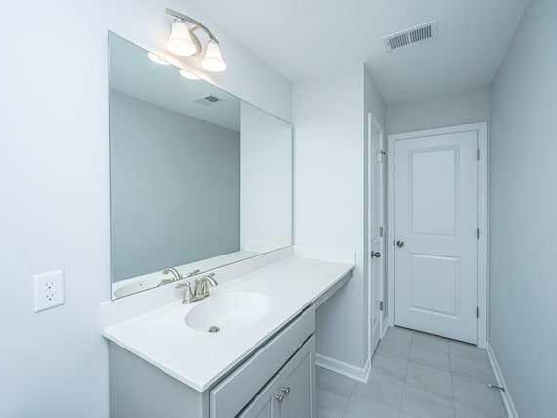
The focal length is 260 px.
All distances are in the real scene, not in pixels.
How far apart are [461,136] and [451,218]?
79 centimetres

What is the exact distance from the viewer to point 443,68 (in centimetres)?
210

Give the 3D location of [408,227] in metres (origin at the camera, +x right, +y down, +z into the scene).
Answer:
(1.36, 0.20, 2.80)

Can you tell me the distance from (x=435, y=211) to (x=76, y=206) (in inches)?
113

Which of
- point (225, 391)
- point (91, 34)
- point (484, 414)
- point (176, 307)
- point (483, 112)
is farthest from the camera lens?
point (483, 112)

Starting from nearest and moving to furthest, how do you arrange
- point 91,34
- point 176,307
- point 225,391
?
point 225,391
point 91,34
point 176,307

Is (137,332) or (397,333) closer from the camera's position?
(137,332)

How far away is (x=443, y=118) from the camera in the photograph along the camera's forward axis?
2.62 m

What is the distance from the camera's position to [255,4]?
141cm

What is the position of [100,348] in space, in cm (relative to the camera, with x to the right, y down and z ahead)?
(-69, 54, 101)

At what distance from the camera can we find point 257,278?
1705 mm

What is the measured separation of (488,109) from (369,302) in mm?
2054

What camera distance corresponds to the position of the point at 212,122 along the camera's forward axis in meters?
1.59

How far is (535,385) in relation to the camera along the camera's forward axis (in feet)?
4.29

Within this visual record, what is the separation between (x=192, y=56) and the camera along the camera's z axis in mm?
1363

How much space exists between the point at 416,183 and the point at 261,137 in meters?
1.74

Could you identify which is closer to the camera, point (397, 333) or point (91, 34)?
point (91, 34)

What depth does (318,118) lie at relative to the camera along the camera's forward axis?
2.18 metres

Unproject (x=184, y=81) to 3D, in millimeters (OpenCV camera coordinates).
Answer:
(-498, -670, 1381)

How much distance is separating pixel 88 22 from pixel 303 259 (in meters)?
1.90

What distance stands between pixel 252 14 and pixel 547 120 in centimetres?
154

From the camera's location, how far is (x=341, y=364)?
6.89 feet

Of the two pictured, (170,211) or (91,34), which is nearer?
(91,34)
